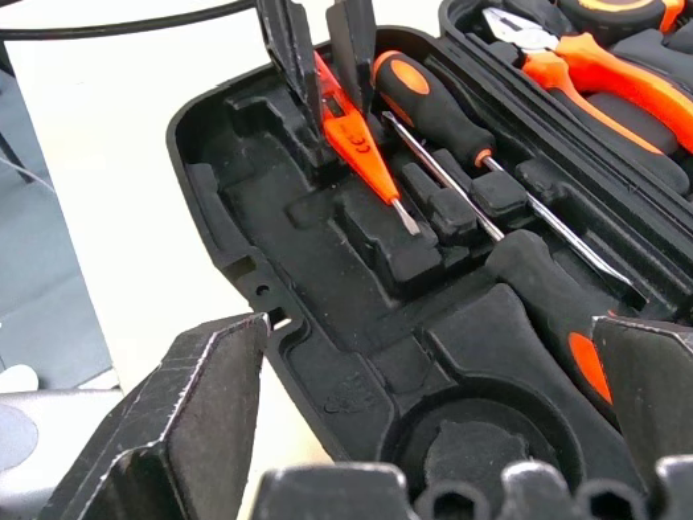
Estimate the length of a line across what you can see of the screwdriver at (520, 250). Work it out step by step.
Actual size ~ 2.2 cm
Edge pixels: (490, 275), (539, 236)
Apparent size = sqrt((539 - 490)**2 + (275 - 236)**2) = 63 px
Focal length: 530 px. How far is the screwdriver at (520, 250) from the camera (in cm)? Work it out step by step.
Distance from the camera = focal length * actual size / apparent size = 530 * 2.2 / 63 = 18.5 cm
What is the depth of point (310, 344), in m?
0.179
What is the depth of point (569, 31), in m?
0.273
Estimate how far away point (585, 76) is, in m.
0.252
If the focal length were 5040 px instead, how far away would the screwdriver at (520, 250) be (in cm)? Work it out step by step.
Distance from the camera = focal length * actual size / apparent size = 5040 * 2.2 / 63 = 176.0 cm
